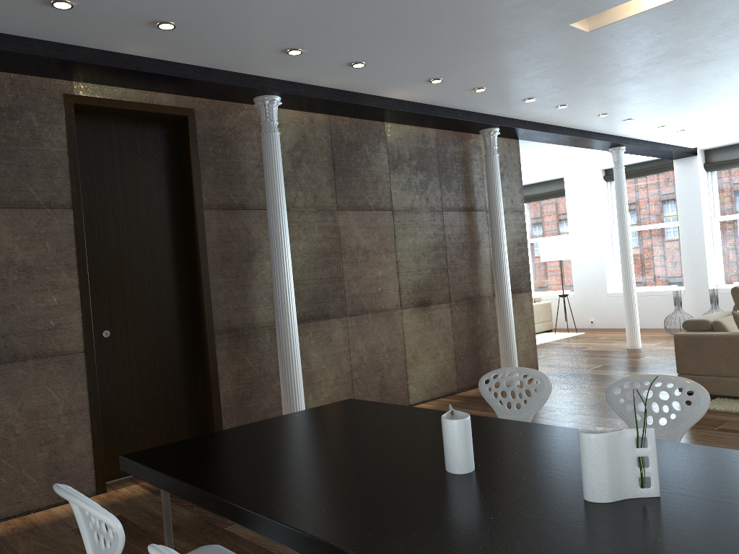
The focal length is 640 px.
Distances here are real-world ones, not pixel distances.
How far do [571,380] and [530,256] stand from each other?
6.65 m

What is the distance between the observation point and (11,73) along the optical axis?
13.9 ft

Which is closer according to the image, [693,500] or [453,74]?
[693,500]

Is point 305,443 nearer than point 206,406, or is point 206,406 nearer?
point 305,443

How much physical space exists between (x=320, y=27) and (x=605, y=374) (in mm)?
5191

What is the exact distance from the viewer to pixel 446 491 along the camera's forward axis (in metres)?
1.80

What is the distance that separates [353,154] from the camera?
619cm

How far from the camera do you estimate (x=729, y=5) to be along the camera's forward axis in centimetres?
439

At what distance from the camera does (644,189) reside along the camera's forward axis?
38.3ft

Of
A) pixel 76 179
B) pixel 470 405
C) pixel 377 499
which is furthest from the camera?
pixel 470 405

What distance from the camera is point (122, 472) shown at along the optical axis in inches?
189

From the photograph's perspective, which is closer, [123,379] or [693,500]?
[693,500]

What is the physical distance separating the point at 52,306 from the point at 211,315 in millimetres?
1181

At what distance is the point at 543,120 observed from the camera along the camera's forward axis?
7.47m

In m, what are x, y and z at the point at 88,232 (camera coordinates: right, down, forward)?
(-2.08, -0.33, 4.74)

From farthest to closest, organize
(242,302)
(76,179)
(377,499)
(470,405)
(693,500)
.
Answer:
1. (470,405)
2. (242,302)
3. (76,179)
4. (377,499)
5. (693,500)

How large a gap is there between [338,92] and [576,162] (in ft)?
21.6

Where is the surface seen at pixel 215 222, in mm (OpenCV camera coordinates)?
(-1246, -440, 5174)

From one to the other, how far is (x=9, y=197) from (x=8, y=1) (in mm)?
1286

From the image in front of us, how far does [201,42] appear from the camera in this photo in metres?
4.25

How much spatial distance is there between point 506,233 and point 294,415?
17.3 ft

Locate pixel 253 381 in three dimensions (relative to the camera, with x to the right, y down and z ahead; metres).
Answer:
(-0.96, 0.87, 5.32)

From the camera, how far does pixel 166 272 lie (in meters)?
5.12
